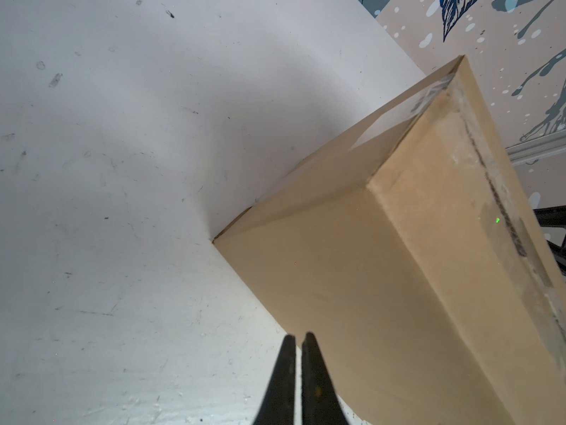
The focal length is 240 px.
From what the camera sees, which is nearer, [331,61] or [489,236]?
[489,236]

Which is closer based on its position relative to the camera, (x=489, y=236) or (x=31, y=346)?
(x=489, y=236)

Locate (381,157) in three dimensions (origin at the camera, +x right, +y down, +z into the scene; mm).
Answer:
(32, -17, 76)

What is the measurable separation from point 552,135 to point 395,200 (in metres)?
0.86

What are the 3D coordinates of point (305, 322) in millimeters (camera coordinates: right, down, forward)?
(16, 72, 169)

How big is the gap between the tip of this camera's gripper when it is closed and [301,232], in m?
0.04

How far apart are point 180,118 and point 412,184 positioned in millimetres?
196

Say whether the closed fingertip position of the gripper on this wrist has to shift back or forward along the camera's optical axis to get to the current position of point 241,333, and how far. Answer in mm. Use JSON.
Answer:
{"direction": "forward", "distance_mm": 107}

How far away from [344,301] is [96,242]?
16.2 centimetres

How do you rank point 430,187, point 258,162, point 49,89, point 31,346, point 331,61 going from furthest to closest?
point 331,61 > point 258,162 > point 49,89 > point 31,346 > point 430,187

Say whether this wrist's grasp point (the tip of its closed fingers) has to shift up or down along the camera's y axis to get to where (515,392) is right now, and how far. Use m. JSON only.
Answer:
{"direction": "down", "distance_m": 0.018}

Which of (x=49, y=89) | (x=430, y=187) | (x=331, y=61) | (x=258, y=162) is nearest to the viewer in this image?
(x=430, y=187)

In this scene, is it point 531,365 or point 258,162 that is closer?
point 531,365

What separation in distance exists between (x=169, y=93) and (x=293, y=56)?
16.1cm

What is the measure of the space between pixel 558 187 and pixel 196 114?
84.9 cm

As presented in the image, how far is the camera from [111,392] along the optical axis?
6.20 inches

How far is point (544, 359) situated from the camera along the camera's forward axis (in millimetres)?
106

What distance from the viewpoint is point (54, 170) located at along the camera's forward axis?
0.531 ft

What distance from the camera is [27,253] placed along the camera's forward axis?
0.15 meters

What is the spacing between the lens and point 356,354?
0.14 m

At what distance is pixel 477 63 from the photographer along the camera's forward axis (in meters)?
0.48

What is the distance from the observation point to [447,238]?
3.24 inches

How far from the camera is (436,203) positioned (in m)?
0.08

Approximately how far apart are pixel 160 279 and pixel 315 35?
1.086 feet

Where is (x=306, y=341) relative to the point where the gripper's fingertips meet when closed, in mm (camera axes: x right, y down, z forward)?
(3, -5, -8)

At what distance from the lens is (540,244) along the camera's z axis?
133mm

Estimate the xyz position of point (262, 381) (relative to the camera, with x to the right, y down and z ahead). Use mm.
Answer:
(-16, 132, 204)
